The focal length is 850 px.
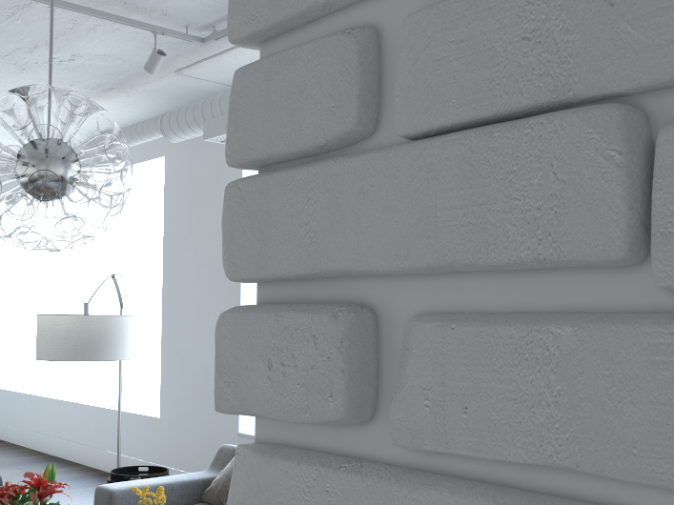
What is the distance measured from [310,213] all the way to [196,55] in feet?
18.1

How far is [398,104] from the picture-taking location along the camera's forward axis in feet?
1.33

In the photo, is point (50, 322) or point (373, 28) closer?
point (373, 28)

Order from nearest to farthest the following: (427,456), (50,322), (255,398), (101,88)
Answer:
(427,456), (255,398), (50,322), (101,88)

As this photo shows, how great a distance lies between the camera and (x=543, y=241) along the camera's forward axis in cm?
34

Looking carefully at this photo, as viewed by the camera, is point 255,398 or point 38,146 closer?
point 255,398

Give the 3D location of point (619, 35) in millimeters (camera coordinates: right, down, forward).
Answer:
(107, -83, 327)

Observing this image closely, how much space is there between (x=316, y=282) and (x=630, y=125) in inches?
7.9

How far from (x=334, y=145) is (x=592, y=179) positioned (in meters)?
0.16

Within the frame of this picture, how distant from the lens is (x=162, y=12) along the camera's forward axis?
4.93 meters

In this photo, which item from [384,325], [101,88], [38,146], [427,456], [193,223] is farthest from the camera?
[193,223]

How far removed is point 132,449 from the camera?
24.7 feet

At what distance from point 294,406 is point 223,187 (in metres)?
6.36

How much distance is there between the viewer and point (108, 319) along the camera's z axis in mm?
3673

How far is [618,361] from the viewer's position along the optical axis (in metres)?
0.32

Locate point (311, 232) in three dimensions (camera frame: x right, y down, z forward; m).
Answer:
(-0.01, -0.01, 0.44)

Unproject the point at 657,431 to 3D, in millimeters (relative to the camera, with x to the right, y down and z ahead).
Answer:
(115, 64, 304)

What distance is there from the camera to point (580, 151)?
0.33 m

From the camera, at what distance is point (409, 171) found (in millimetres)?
394

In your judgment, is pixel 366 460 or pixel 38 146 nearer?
pixel 366 460

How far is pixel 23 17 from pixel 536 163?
523 cm

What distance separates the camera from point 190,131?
5.88 meters

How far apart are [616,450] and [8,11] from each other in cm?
523
